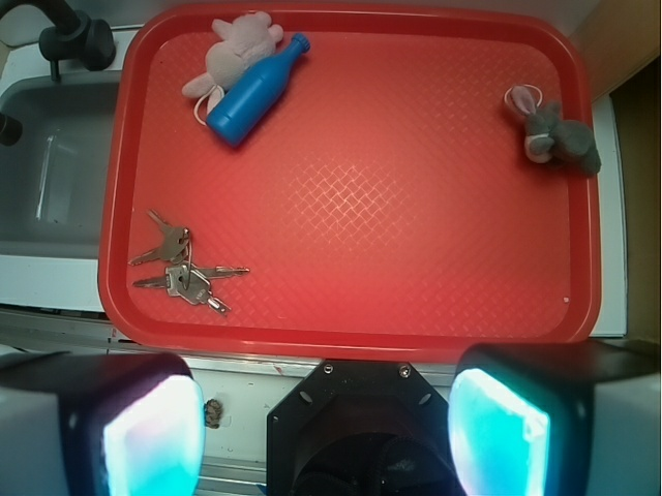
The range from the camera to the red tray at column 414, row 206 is 30 cm.
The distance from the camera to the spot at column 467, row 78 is 31 cm.
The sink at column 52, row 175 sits 34 cm from the camera.
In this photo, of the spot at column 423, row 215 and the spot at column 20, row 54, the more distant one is the spot at column 20, row 54.
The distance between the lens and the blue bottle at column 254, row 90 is 29 cm.
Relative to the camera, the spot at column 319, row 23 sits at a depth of 31 cm.
